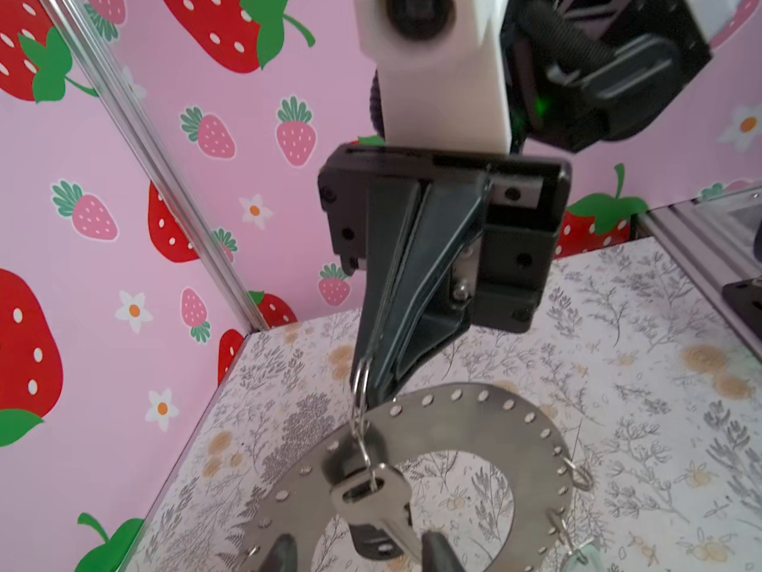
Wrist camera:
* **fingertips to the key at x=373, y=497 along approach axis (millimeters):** 24
